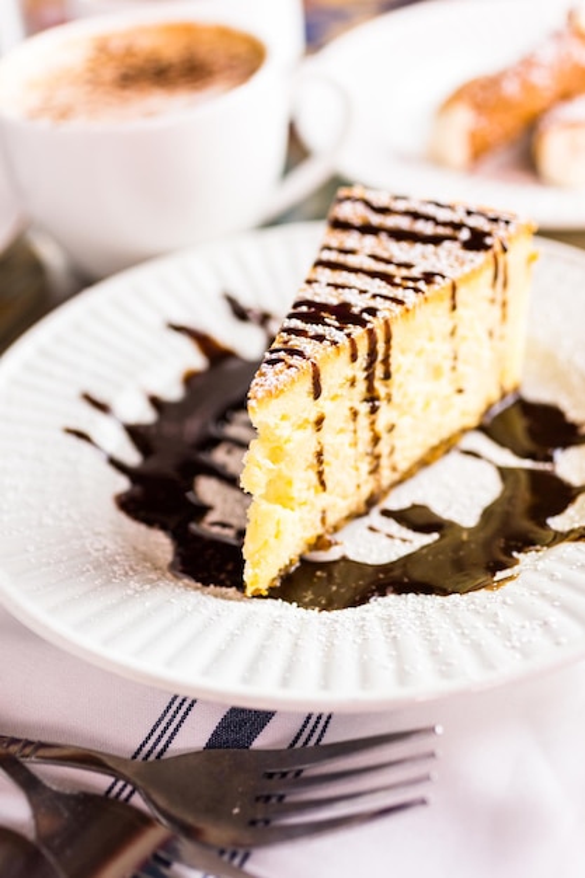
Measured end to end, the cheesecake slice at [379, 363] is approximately 12.2 cm.
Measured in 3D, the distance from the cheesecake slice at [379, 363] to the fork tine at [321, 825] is 13.5 cm.
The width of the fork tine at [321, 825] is 0.3 cm.
